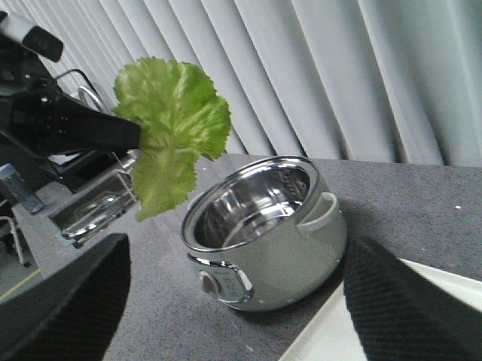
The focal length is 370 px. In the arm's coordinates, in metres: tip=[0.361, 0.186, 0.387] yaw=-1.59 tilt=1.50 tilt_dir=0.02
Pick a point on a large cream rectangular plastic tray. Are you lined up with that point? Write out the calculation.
Large cream rectangular plastic tray: pixel (328, 338)
Spot straight below the gripper: below the picture
Gap right in the picture ≈ -0.041 m
Gap up in the picture ≈ 0.230 m
Picture right, in the arm's axes = (cos(yaw), sin(yaw)) = (cos(-1.59), sin(-1.59)) = (-0.019, -1.000)
Picture up, in the arm's axes = (-sin(yaw), cos(yaw)) = (1.000, -0.019)
Move = gap right × picture right + gap up × picture up = -0.041 × (-0.019, -1.000) + 0.230 × (1.000, -0.019) = (0.231, 0.037) m
Goal = tip + move = (0.361, 0.186) + (0.231, 0.037) = (0.592, 0.223) m
Distance to move = √(0.231² + 0.037²) = 0.234 m
Lined up (within 0.02 m)? 0.234 ≥ 0.02, so no
